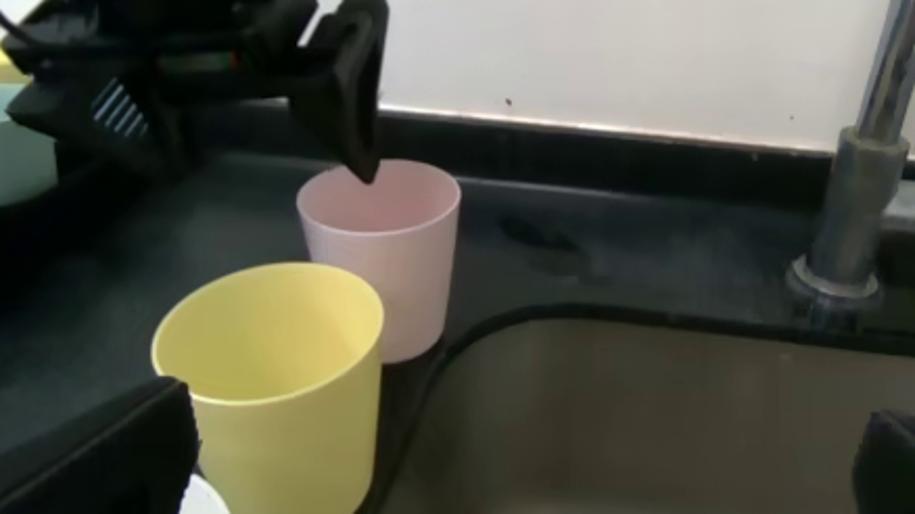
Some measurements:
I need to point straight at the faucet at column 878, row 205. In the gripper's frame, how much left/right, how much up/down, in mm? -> It's 194mm right and 113mm down in the gripper's frame.
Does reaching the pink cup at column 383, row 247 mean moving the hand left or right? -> Left for the pink cup at column 383, row 247.
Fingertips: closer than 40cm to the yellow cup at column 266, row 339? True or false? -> true
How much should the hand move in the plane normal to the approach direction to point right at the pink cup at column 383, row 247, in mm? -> The gripper should go 66mm left and 89mm down.
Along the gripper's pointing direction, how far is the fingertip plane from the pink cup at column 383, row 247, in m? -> Around 0.183m forward.
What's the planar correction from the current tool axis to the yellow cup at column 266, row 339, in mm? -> Move 106mm left and 104mm down.
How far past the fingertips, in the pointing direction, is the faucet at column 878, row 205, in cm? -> Estimated 26.8cm.
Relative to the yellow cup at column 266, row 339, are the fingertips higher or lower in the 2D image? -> The fingertips are lower in the 2D image.
